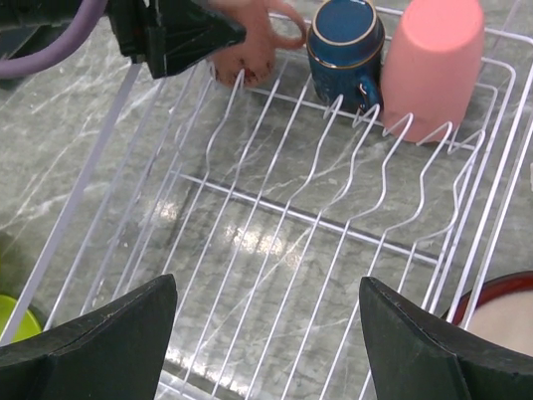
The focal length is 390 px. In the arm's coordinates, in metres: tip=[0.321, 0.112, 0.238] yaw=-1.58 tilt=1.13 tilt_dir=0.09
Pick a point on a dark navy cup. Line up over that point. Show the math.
Dark navy cup: pixel (345, 39)
Spot straight below the gripper: (329, 313)
Error right in the picture ≈ 0.031 m
Error up in the picture ≈ 0.203 m
Picture right, in the arm's axes = (cos(yaw), sin(yaw)) = (cos(-1.58), sin(-1.58)) = (-0.009, -1.000)
Picture up, in the arm's axes = (-sin(yaw), cos(yaw)) = (1.000, -0.009)
Move = error right × picture right + error up × picture up = 0.031 × (-0.009, -1.000) + 0.203 × (1.000, -0.009) = (0.203, -0.033) m
New position = tip + move = (0.321, 0.112) + (0.203, -0.033) = (0.524, 0.079) m
Distance to move = √(0.203² + (-0.033)²) = 0.206 m
Lined up already (within 0.02 m)? 0.206 ≥ 0.02, so no
